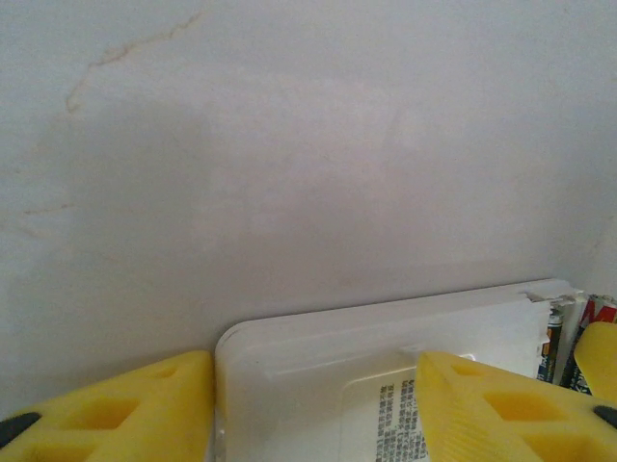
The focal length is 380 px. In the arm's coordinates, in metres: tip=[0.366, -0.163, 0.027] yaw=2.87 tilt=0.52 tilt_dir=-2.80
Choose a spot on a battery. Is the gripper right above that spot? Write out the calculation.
Battery: pixel (601, 308)
Going straight down, the gripper lands at: (315, 371)
Error right in the picture: about 0.099 m
Error up in the picture: about 0.003 m
Picture right, in the arm's axes = (cos(yaw), sin(yaw)) = (cos(2.87), sin(2.87)) = (-0.963, 0.268)
Picture up, in the arm's axes = (-sin(yaw), cos(yaw)) = (-0.268, -0.963)
Move = error right * picture right + error up * picture up = 0.099 * (-0.963, 0.268) + 0.003 * (-0.268, -0.963) = (-0.096, 0.024) m
New position = tip + move = (0.366, -0.163) + (-0.096, 0.024) = (0.270, -0.139) m
Length of the move = sqrt((-0.096)^2 + 0.024^2) = 0.099 m
Lined up (within 0.02 m)? 0.099 >= 0.02, so no
